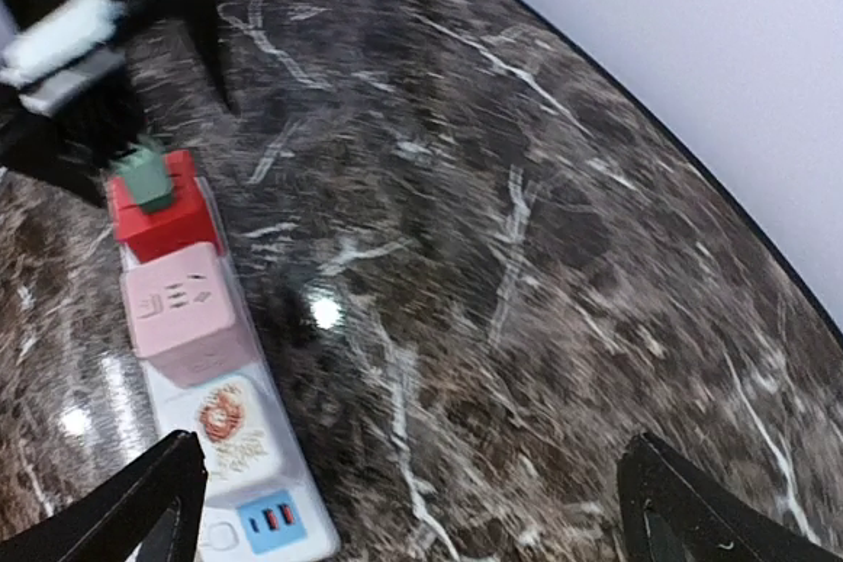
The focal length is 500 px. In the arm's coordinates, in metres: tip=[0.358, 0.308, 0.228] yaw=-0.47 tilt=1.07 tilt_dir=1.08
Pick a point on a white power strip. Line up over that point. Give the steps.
White power strip: pixel (267, 516)
Going straight down, the gripper lands at: (403, 510)
Offset right in the image ≈ -0.077 m
Offset up in the image ≈ -0.010 m
Image right, in the arm's axes = (cos(yaw), sin(yaw)) = (cos(-0.47), sin(-0.47)) = (0.892, -0.453)
Image up, in the arm's axes = (-sin(yaw), cos(yaw)) = (0.453, 0.892)
Move = offset right · image right + offset up · image up = -0.077 · (0.892, -0.453) + (-0.010) · (0.453, 0.892) = (-0.073, 0.026) m
Goal = tip + move = (0.358, 0.308) + (-0.073, 0.026) = (0.285, 0.334) m
Distance to move = √((-0.073)² + 0.026²) = 0.077 m
Lined up before moving (within 0.02 m)? 0.077 ≥ 0.02, so no
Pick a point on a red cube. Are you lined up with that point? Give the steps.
Red cube: pixel (154, 235)
Going straight down, the gripper lands at: (403, 510)
Offset right in the image ≈ -0.161 m
Offset up in the image ≈ 0.146 m
Image right, in the arm's axes = (cos(yaw), sin(yaw)) = (cos(-0.47), sin(-0.47)) = (0.892, -0.453)
Image up, in the arm's axes = (-sin(yaw), cos(yaw)) = (0.453, 0.892)
Move = offset right · image right + offset up · image up = -0.161 · (0.892, -0.453) + 0.146 · (0.453, 0.892) = (-0.077, 0.203) m
Goal = tip + move = (0.358, 0.308) + (-0.077, 0.203) = (0.281, 0.511) m
Distance to move = √((-0.077)² + 0.203²) = 0.217 m
Lined up (within 0.02 m)? 0.217 ≥ 0.02, so no
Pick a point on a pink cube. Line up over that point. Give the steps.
Pink cube: pixel (189, 331)
Going straight down, the gripper lands at: (403, 510)
Offset right in the image ≈ -0.116 m
Offset up in the image ≈ 0.080 m
Image right, in the arm's axes = (cos(yaw), sin(yaw)) = (cos(-0.47), sin(-0.47)) = (0.892, -0.453)
Image up, in the arm's axes = (-sin(yaw), cos(yaw)) = (0.453, 0.892)
Move = offset right · image right + offset up · image up = -0.116 · (0.892, -0.453) + 0.080 · (0.453, 0.892) = (-0.067, 0.124) m
Goal = tip + move = (0.358, 0.308) + (-0.067, 0.124) = (0.291, 0.432) m
Distance to move = √((-0.067)² + 0.124²) = 0.141 m
Lined up before moving (within 0.02 m)? 0.141 ≥ 0.02, so no
